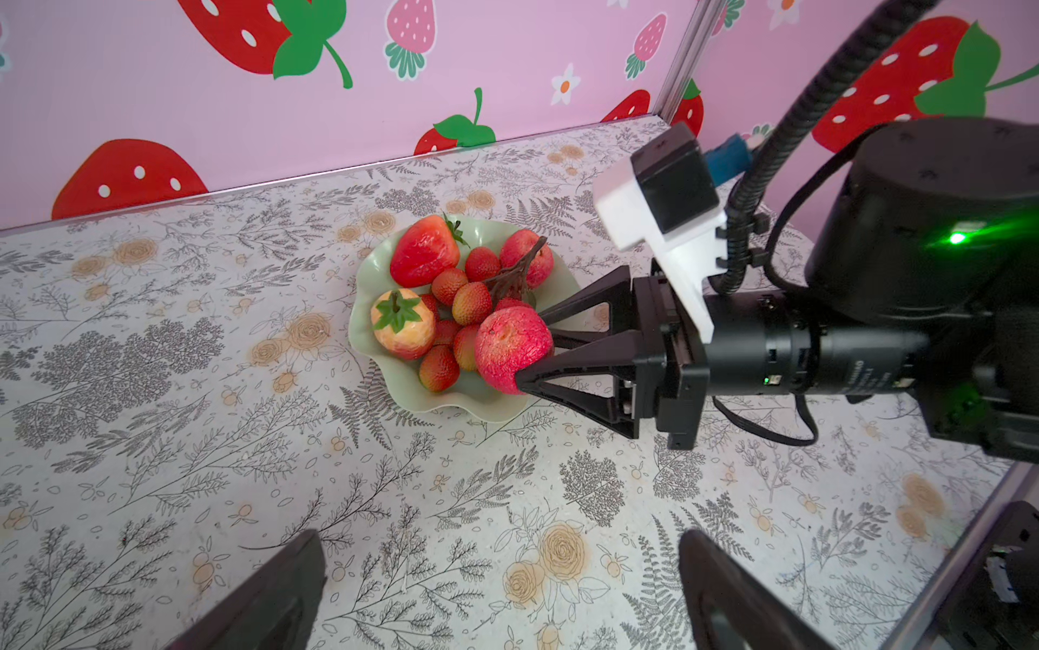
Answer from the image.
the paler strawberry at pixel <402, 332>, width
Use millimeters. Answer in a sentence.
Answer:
The physical width of the paler strawberry at pixel <402, 332> comes out to 49 millimeters.
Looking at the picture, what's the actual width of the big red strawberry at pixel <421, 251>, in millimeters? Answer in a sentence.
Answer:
Measured across, the big red strawberry at pixel <421, 251> comes to 71 millimeters.
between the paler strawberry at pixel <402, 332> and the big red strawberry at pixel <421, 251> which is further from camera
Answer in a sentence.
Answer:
Of the paler strawberry at pixel <402, 332> and the big red strawberry at pixel <421, 251>, the one with the larger depth is the big red strawberry.
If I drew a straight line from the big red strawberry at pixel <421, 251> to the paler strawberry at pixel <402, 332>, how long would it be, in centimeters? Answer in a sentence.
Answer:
The 3D distance between the big red strawberry at pixel <421, 251> and the paler strawberry at pixel <402, 332> comes to 9.0 centimeters.
